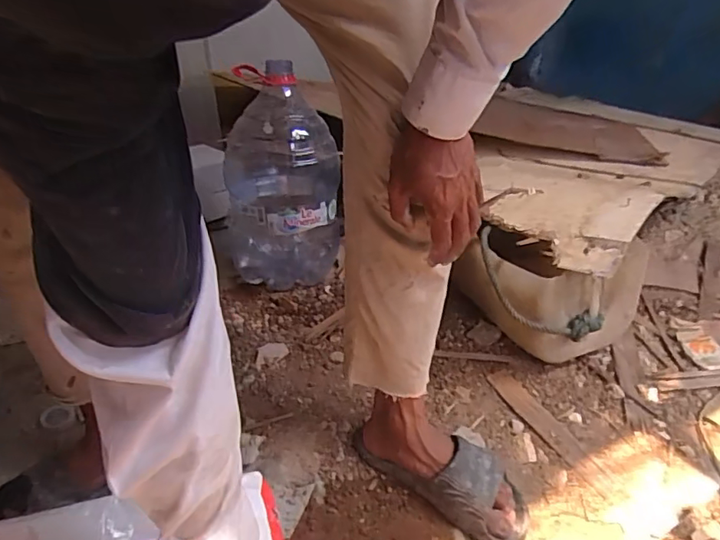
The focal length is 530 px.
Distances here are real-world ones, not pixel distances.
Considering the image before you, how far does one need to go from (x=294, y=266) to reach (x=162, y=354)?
86.5 centimetres

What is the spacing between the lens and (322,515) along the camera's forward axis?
28.86 inches

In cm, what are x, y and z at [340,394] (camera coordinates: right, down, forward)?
(-3.3, 21.7, 92.2)

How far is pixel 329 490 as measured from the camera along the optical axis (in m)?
0.768

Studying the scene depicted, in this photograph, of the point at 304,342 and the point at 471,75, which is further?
the point at 304,342

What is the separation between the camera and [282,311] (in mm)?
1101

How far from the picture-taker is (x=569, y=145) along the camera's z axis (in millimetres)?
1624

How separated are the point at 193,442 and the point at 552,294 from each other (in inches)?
27.13

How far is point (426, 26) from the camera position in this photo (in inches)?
21.35

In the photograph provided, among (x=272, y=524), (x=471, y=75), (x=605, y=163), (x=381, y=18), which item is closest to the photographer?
(x=471, y=75)

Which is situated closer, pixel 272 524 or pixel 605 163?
pixel 272 524

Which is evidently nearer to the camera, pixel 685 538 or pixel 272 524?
pixel 272 524

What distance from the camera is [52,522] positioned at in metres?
0.553

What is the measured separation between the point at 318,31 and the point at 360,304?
0.335 metres

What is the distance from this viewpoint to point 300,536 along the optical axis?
70.2 centimetres

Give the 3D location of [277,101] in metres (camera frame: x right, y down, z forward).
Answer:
(-0.168, -0.340, 1.073)

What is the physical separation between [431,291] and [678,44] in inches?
76.14

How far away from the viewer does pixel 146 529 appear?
1.882 ft

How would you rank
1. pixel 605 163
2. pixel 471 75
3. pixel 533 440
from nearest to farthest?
pixel 471 75 < pixel 533 440 < pixel 605 163

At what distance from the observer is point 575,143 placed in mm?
1617

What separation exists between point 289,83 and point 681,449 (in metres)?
0.967

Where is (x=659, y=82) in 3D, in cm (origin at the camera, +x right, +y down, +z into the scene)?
(114.6, -71.8, 203.1)

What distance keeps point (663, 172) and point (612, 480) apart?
3.365ft
